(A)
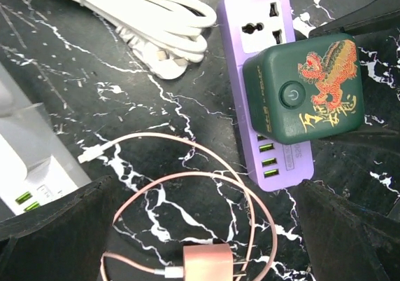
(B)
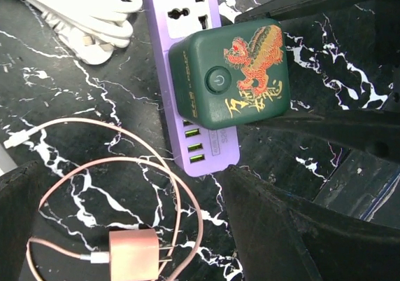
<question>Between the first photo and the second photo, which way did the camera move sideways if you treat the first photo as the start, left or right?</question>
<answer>right</answer>
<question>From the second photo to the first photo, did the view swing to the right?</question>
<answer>no</answer>
